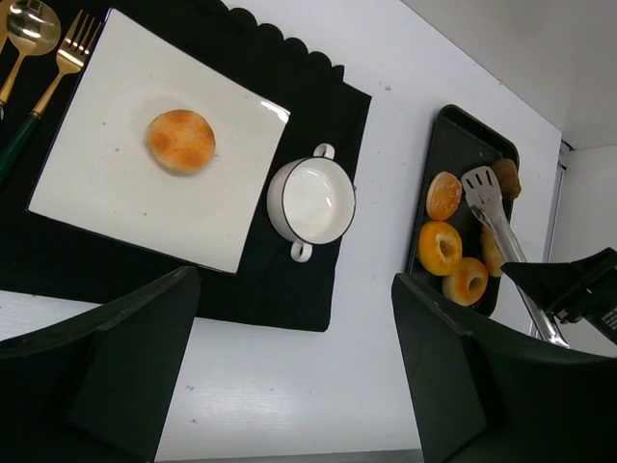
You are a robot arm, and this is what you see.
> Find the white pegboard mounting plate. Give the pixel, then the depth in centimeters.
I don't see any white pegboard mounting plate in this image.
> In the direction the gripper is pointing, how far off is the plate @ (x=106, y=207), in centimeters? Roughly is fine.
18 cm along the approach axis.
